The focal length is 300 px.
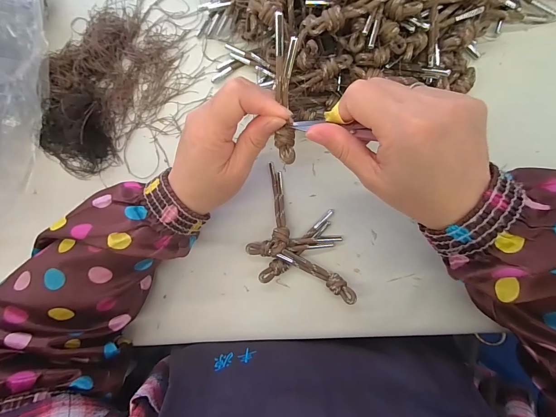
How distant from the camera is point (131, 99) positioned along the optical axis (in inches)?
13.03

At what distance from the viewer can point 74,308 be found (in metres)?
0.251

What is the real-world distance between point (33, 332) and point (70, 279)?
4.5cm

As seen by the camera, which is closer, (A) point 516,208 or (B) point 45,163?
(A) point 516,208

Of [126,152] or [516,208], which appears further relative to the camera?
[126,152]

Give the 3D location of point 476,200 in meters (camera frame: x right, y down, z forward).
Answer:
(0.119, -0.005, 0.182)

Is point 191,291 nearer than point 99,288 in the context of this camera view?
No

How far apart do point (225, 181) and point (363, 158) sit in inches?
3.97

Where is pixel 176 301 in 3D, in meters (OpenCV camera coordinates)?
(-0.104, 0.096, 0.312)

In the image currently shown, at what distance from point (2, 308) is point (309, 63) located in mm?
326

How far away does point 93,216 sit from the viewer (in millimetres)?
246

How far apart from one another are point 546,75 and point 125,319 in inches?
17.46

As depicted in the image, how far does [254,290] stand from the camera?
0.299m

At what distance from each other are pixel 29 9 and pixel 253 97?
0.287m

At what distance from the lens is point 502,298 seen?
0.615ft

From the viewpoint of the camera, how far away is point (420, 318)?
270mm

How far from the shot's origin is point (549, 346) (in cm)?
19.5

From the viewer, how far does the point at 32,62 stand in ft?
1.013

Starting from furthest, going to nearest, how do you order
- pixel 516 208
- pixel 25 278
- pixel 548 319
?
pixel 25 278
pixel 548 319
pixel 516 208

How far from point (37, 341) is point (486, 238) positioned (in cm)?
32.6

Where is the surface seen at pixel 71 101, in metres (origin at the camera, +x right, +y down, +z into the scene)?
(-0.196, -0.101, 0.287)

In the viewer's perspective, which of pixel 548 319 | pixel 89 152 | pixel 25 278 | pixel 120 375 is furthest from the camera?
pixel 89 152

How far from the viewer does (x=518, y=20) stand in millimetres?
281
